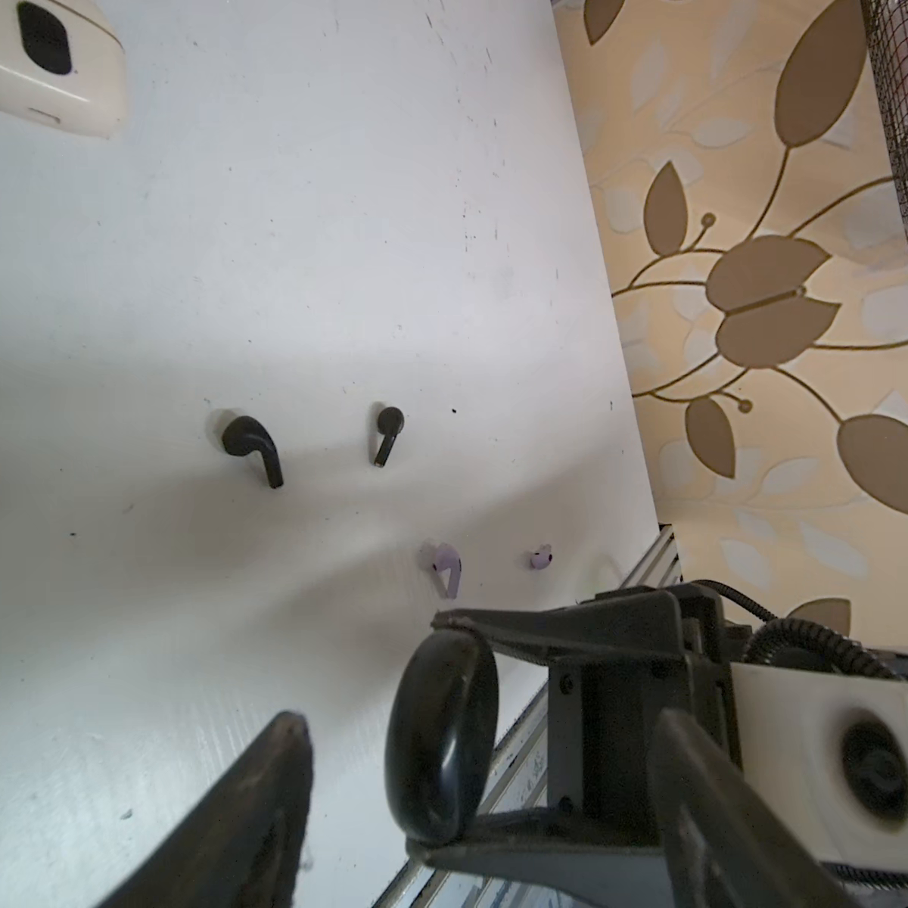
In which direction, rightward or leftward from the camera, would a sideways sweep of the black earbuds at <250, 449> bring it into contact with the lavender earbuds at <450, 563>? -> Rightward
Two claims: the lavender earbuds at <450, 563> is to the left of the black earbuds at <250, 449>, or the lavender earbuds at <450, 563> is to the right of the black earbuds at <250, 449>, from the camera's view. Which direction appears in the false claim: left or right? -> Left
